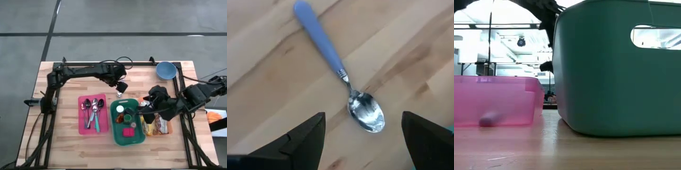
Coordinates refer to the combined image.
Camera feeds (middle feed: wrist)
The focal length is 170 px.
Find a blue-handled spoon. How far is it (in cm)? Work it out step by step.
Pixel: (338, 67)
Edges: (293, 6), (379, 131)
Size in pixels = √((379 − 293)² + (131 − 6)²) = 152 px
Physical size ≈ 16.4 cm
Distance from the camera = focal length × physical size / size in pixels = 170 × 16.4 / 152 = 18.3 cm
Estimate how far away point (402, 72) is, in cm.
21.0
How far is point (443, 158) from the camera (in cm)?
6.7
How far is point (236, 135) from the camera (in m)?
0.18
